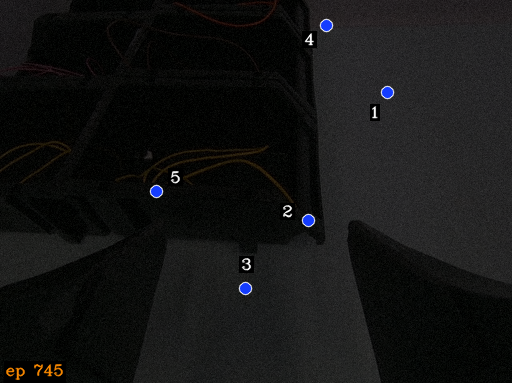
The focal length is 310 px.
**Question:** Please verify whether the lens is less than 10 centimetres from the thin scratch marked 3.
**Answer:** no

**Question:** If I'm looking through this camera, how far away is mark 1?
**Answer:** approximately 36.3 centimetres

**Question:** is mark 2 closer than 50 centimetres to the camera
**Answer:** yes

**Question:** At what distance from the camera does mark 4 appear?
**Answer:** approximately 47.0 centimetres

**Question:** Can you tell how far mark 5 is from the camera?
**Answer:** approximately 19.3 centimetres

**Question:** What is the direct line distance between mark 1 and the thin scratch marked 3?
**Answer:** approximately 27.9 centimetres

